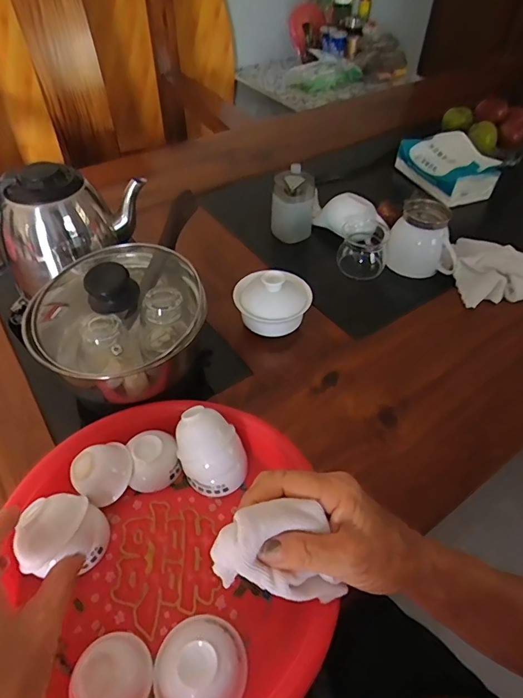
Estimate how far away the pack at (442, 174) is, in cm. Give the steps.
Edge pixels: (405, 139), (487, 199)
Actual size ≈ 17.4 cm
Size in pixels = √((487 − 405)² + (199 − 139)²) = 102 px
Focal length ≈ 440 px
Distance from the camera = focal length × actual size ÷ size in pixels = 440 × 17.4 ÷ 102 = 75.1 cm
